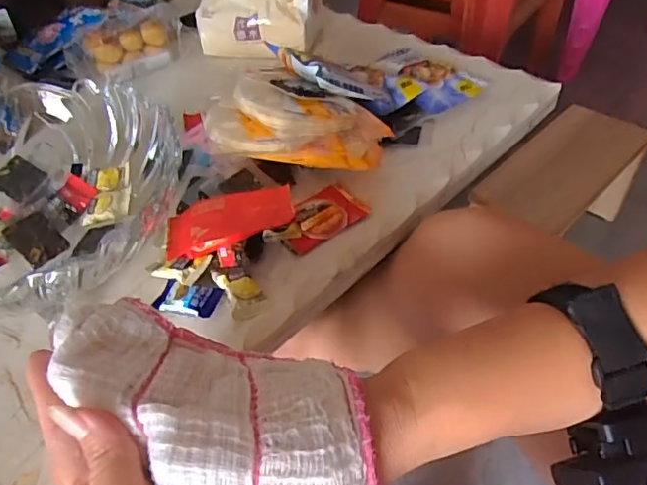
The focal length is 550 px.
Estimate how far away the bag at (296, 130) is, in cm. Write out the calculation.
Opposite edges: (205, 111), (381, 147)
Real size ≈ 15.5 cm
Apparent size = √((381 - 205)² + (147 - 111)²) = 180 px
Distance = focal length × real size / apparent size = 550 × 15.5 / 180 = 47.4 cm
